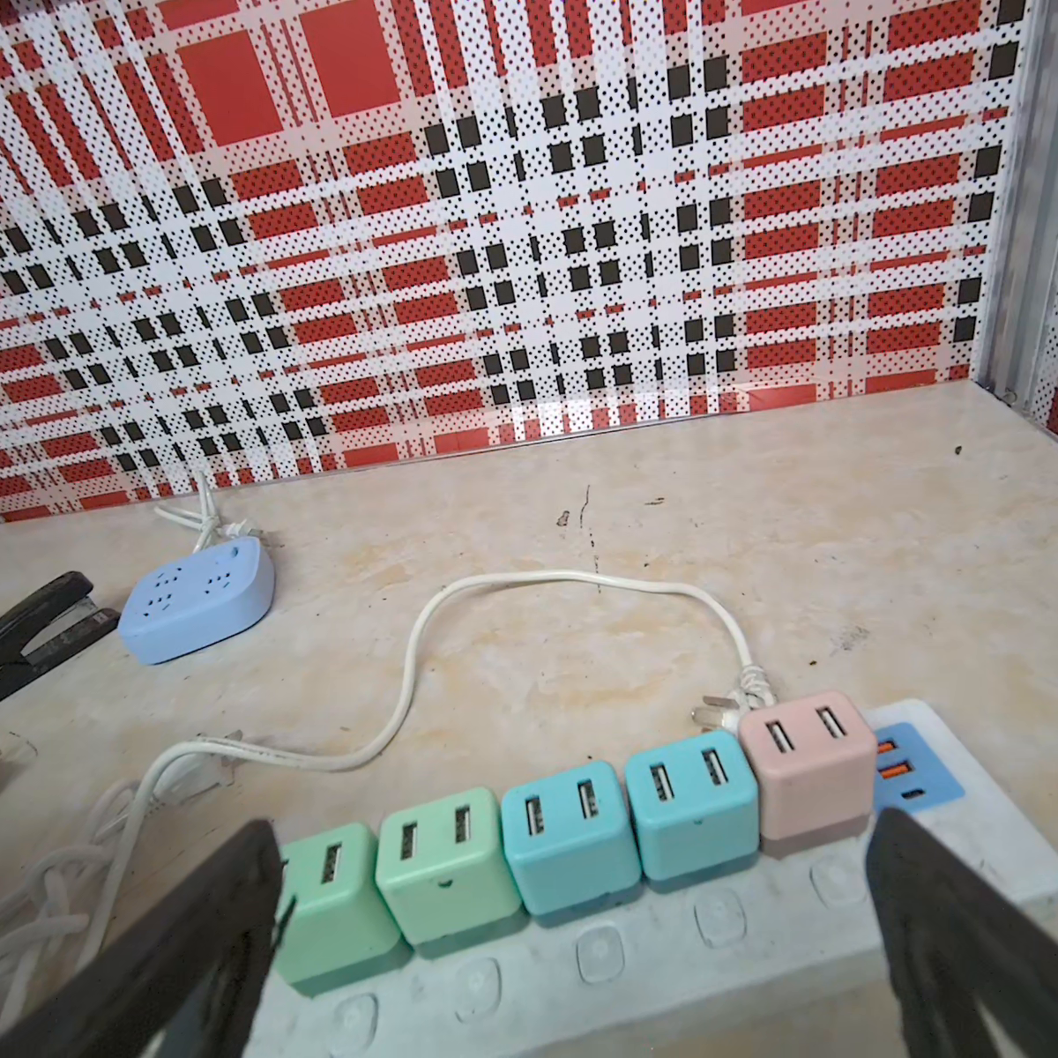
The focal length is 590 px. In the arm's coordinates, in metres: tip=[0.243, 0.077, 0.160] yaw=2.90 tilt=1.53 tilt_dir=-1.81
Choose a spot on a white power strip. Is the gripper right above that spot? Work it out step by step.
White power strip: pixel (705, 957)
Going straight down, the gripper lands: below the image
Offset right in the image ≈ 0.024 m
Offset up in the image ≈ 0.043 m
Image right, in the arm's axes = (cos(yaw), sin(yaw)) = (cos(2.90), sin(2.90)) = (-0.971, 0.239)
Image up, in the arm's axes = (-sin(yaw), cos(yaw)) = (-0.239, -0.971)
Move = offset right × image right + offset up × image up = 0.024 × (-0.971, 0.239) + 0.043 × (-0.239, -0.971) = (-0.034, -0.036) m
New position = tip + move = (0.243, 0.077) + (-0.034, -0.036) = (0.209, 0.041) m
Length of the move = √((-0.034)² + (-0.036)²) = 0.050 m
Lined up (within 0.02 m)? 0.050 ≥ 0.02, so no
